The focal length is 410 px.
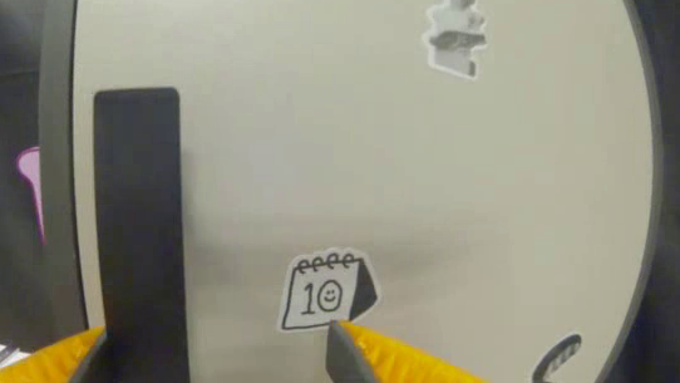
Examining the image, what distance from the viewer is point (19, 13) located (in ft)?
1.374

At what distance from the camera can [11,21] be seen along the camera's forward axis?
417 mm

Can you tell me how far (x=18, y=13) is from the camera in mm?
418

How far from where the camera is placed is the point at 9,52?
0.424 meters

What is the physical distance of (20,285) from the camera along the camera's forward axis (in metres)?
0.467

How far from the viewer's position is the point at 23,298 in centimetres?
46.8

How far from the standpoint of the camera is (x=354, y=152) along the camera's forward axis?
0.553 feet
